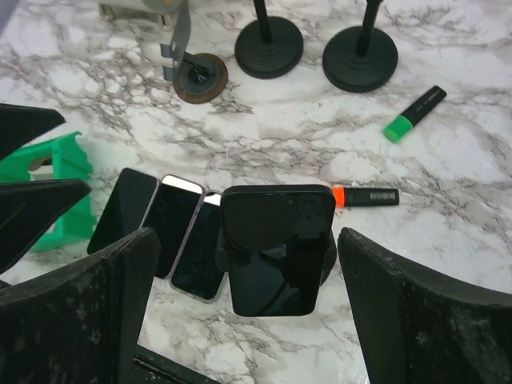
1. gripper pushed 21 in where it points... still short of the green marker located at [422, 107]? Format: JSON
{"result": false}
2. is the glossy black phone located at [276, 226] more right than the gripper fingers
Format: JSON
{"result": true}
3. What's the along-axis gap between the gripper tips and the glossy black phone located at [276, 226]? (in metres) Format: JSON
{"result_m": 0.037}
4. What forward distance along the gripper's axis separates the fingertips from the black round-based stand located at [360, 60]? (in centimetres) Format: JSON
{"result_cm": 37.3}
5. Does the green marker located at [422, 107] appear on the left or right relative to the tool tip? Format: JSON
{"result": "right"}
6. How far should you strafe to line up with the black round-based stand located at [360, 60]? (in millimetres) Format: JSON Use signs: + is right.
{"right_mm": 160}
